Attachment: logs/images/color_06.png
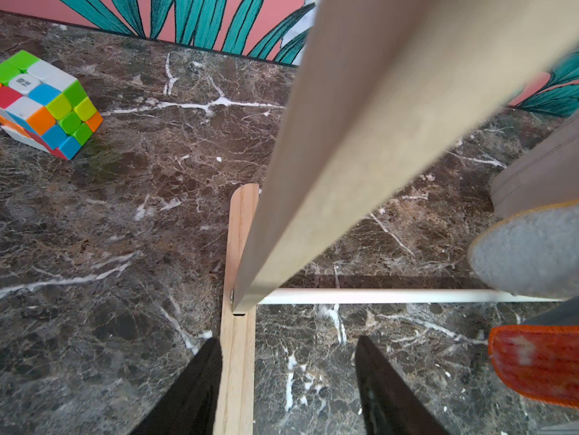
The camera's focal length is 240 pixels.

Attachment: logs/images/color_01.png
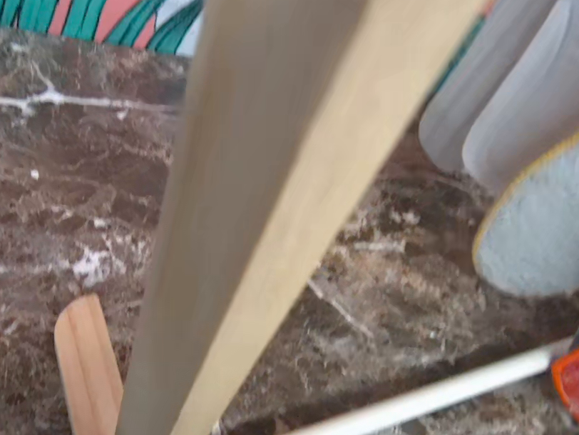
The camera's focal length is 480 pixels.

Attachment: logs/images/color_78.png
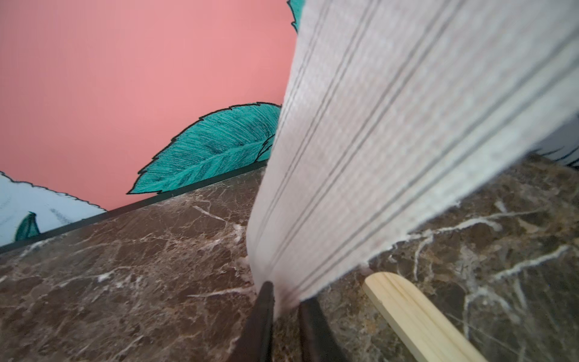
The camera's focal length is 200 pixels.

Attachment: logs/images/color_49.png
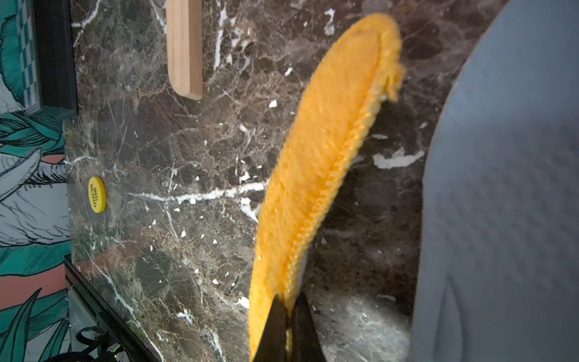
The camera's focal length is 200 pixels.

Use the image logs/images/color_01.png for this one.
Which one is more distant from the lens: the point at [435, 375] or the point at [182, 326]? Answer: The point at [435, 375]
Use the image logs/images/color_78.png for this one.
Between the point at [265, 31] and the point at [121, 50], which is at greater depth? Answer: The point at [265, 31]
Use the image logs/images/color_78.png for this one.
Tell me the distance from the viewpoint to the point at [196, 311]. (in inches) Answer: 6.1 in
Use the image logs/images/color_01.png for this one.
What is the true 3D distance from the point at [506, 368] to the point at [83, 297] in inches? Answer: 10.7 in
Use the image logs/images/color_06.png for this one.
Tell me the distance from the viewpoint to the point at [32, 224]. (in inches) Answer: 8.4 in
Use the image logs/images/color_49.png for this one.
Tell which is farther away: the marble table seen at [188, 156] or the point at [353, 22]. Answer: The marble table seen at [188, 156]
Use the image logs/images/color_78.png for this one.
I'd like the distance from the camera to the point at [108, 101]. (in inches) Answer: 7.8 in
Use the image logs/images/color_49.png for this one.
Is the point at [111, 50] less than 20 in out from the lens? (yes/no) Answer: Yes
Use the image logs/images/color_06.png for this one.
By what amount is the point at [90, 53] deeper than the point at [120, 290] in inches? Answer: 3.2 in
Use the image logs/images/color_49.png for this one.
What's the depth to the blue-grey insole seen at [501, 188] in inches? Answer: 2.9 in
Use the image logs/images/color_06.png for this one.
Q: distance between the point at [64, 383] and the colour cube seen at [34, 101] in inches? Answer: 8.3 in
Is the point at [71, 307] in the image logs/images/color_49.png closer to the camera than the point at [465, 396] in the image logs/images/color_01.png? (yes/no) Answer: No
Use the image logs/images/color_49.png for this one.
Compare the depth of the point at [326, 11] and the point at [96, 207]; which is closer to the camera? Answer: The point at [326, 11]
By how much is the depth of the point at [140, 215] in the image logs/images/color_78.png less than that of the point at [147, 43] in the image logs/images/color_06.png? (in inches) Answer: 3.8 in
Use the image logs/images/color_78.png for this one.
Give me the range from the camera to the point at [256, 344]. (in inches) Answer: 2.4 in
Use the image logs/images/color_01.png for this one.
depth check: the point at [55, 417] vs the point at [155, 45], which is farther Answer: The point at [155, 45]
